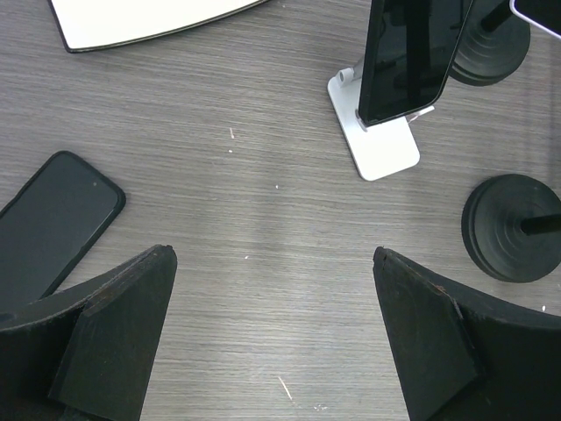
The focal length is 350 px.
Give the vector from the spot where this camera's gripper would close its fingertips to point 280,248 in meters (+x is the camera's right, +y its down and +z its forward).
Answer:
(0.002, 0.016, 0.177)

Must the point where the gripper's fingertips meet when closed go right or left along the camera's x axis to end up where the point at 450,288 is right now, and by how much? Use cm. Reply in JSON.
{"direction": "right", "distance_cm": 5.0}

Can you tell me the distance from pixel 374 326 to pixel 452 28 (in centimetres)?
25.8

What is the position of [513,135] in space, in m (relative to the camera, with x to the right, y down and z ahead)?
(0.251, -0.083, 0.368)

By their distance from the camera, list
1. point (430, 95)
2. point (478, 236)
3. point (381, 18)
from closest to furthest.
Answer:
point (381, 18)
point (430, 95)
point (478, 236)

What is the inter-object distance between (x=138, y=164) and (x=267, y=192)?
12.3 centimetres

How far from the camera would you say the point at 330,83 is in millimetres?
339

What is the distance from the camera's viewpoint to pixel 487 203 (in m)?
0.341

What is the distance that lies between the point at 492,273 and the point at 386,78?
22.6 cm

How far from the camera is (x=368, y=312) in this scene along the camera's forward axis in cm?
33.1

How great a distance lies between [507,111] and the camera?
370mm

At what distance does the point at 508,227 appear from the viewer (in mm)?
338

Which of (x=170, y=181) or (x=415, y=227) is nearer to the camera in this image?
(x=170, y=181)

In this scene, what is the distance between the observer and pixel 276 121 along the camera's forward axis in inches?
13.24

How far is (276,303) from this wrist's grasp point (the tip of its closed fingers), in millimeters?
184

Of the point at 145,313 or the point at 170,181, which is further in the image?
the point at 170,181

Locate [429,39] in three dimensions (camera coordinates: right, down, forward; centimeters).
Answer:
(10.5, -12.2, 24.1)

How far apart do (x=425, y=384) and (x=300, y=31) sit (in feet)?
1.123

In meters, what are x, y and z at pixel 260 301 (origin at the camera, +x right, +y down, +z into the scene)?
(-0.019, 0.082, 0.319)

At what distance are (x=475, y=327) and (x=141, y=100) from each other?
0.329 meters

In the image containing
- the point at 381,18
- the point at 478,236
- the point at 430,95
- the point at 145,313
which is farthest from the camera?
the point at 478,236

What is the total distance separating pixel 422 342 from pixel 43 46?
1.276 feet

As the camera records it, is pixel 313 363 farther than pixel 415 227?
No

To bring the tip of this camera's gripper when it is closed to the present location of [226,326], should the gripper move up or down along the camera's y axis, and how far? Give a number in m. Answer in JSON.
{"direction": "down", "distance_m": 0.086}

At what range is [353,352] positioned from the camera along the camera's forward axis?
32.6 cm

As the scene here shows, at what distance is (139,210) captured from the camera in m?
0.313

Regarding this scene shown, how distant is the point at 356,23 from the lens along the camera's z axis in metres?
0.356
